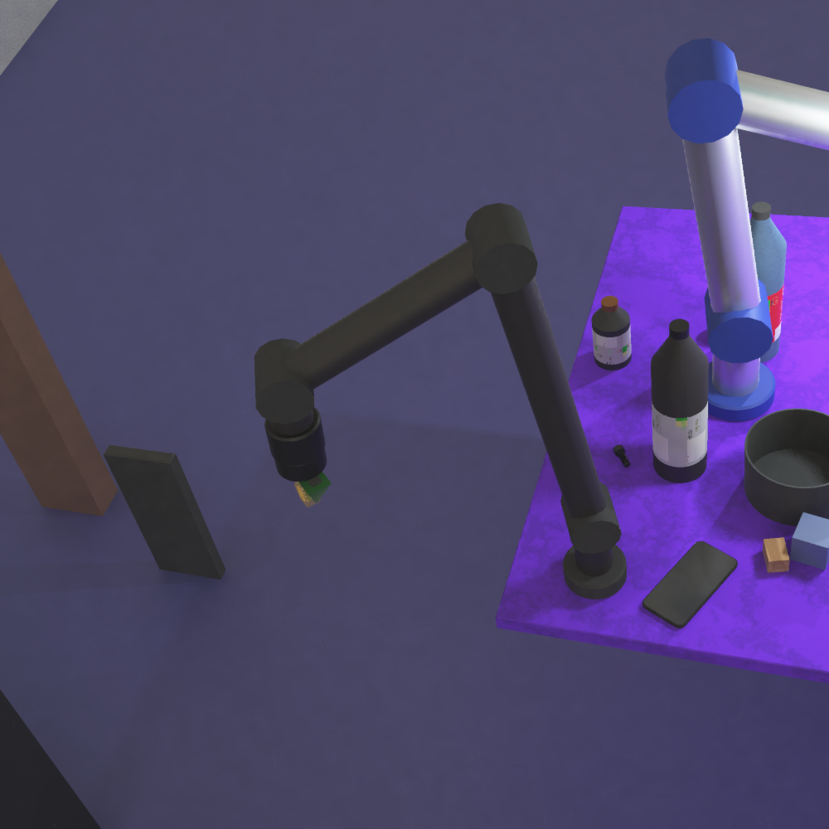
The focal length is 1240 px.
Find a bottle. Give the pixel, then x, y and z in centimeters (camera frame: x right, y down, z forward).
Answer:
(680, 406), at (41.2, -1.2, 192.3)

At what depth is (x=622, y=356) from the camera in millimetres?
2240

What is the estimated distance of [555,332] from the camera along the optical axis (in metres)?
3.71

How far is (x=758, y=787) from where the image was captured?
2620mm

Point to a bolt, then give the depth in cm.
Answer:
(622, 455), 209.3 cm

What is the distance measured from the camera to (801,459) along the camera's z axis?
6.696ft

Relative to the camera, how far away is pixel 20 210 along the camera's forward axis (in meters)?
4.63

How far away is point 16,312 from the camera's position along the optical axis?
3.00m

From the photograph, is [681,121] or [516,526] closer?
[681,121]

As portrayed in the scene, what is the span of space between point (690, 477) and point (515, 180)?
95.05 inches

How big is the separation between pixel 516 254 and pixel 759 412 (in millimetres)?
848

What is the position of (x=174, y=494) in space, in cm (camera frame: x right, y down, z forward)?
(-58.2, 19.4, 300.7)

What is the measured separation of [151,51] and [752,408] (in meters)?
3.98

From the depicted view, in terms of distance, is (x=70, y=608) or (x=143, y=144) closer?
(x=70, y=608)

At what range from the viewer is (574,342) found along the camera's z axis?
366.2cm

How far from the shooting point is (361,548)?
127.62 inches

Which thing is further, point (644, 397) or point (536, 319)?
point (644, 397)

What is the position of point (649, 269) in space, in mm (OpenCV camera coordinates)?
(463, -286, 2440)

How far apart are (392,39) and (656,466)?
347.5cm
